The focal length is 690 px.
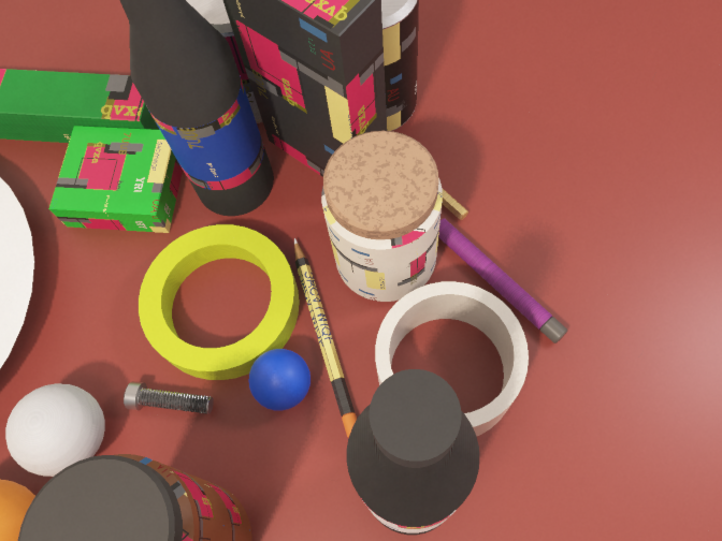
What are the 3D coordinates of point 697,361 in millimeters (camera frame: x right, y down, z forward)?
(224, 60, 455)

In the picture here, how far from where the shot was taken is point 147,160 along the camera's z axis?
50.6 centimetres

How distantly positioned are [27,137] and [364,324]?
31.4 centimetres

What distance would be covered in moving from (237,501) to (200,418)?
0.065 m

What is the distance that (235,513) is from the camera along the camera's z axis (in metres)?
0.398

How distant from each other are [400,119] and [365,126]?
91 millimetres

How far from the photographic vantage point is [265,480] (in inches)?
17.41

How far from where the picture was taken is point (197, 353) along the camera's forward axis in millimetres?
453

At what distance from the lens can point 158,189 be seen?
0.496 metres

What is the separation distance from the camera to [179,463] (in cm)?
45.0

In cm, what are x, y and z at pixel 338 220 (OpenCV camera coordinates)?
(-1.3, -2.9, 39.4)

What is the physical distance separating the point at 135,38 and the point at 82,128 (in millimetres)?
180

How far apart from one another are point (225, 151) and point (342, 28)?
0.128m

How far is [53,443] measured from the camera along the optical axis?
1.339ft

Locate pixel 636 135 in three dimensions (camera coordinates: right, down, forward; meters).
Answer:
(0.212, -0.104, 0.525)

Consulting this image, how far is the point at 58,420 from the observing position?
1.349 feet

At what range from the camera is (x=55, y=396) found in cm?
42.0
